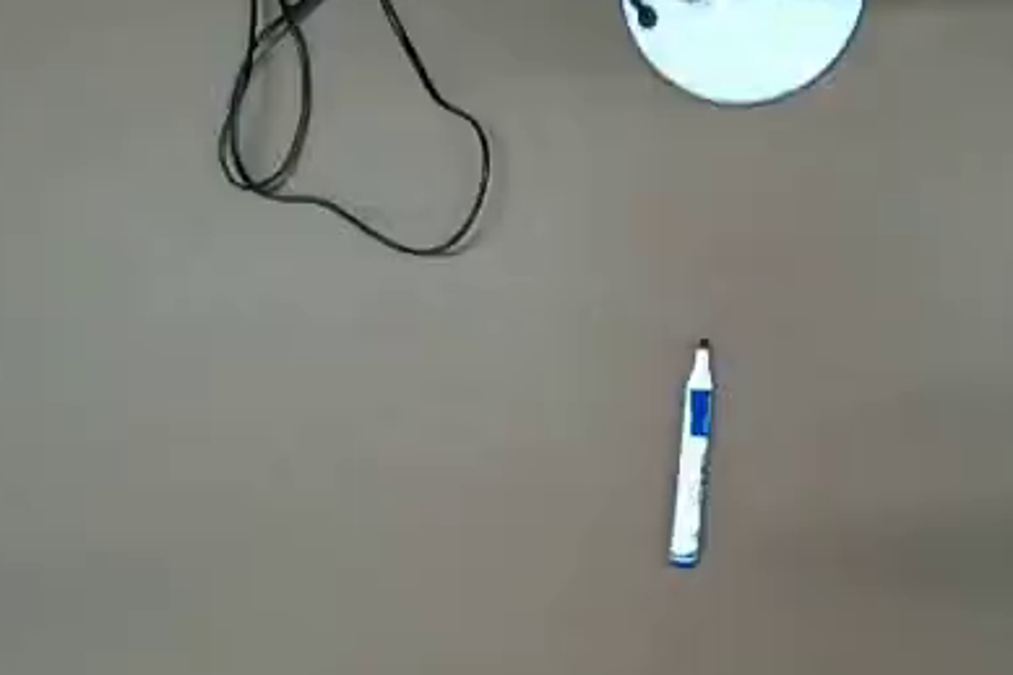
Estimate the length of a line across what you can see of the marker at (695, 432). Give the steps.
Actual size ≈ 13.6 cm
Edge pixels: (684, 567), (703, 341)
Size in pixels = √((703 − 684)² + (567 − 341)²) = 227 px
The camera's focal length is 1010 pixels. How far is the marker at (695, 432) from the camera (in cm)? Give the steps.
Distance from the camera = focal length × actual size ÷ size in pixels = 1010 × 13.6 ÷ 227 = 60.5 cm
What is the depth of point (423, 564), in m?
0.63
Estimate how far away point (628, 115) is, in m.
0.60
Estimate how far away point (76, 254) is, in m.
0.62
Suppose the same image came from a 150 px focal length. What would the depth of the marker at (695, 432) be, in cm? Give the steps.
Distance from the camera = focal length × actual size ÷ size in pixels = 150 × 13.6 ÷ 227 = 9.0 cm
